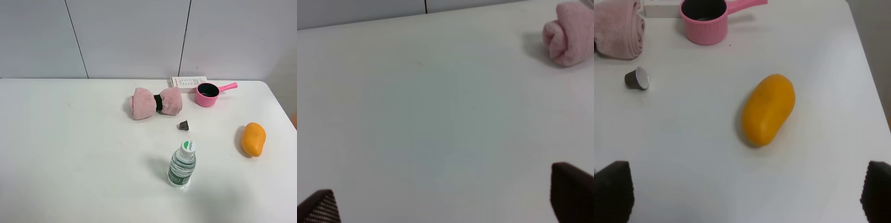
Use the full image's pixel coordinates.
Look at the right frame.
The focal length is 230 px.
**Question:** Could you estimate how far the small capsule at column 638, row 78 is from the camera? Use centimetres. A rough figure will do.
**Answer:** Around 44 cm

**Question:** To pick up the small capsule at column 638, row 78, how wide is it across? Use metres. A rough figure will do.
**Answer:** Around 0.05 m

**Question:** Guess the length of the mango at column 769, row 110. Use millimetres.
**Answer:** Around 129 mm

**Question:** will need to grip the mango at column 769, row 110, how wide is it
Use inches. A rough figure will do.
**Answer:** Around 3 in

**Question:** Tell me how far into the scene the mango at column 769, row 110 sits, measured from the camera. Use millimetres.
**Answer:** Around 372 mm

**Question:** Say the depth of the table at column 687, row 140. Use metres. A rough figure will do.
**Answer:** Around 0.40 m

